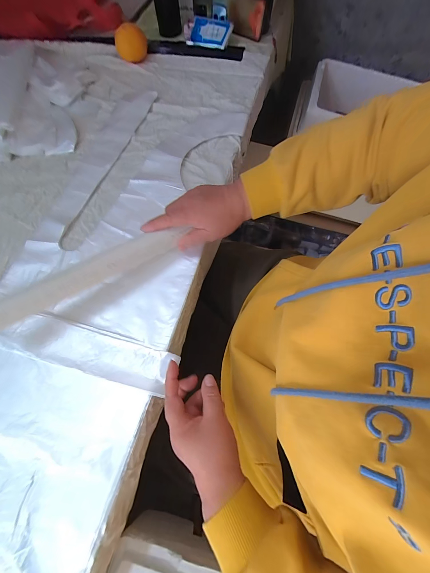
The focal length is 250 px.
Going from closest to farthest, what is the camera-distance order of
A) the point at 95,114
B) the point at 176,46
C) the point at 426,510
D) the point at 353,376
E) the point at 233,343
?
the point at 426,510 → the point at 353,376 → the point at 233,343 → the point at 95,114 → the point at 176,46

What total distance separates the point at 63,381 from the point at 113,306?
0.121m

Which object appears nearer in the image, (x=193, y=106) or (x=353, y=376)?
(x=353, y=376)

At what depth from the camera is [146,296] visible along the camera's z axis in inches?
15.19

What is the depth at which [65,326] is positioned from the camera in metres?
0.371

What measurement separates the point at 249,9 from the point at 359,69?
0.459m

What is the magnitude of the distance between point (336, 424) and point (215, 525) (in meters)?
0.188

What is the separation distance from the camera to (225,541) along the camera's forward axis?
24.0 cm

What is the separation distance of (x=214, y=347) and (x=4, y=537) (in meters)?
0.379

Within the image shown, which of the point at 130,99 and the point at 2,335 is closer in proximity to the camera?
the point at 2,335

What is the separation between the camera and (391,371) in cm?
17.2

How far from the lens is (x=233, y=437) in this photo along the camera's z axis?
286 millimetres

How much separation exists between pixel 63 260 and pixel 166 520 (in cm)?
48.1

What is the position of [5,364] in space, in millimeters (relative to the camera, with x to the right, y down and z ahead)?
(-300, 112, 351)

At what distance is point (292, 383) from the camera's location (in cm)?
23.2

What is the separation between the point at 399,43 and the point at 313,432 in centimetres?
110.5

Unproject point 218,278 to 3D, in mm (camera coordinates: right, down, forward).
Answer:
(7, -18, 526)

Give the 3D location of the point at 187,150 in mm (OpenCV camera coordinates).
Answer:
(-55, -275, 494)

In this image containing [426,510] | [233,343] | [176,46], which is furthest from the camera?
[176,46]

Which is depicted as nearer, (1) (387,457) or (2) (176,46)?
(1) (387,457)

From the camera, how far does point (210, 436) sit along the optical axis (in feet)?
0.918

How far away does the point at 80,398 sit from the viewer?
1.097ft

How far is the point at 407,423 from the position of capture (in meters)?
0.149
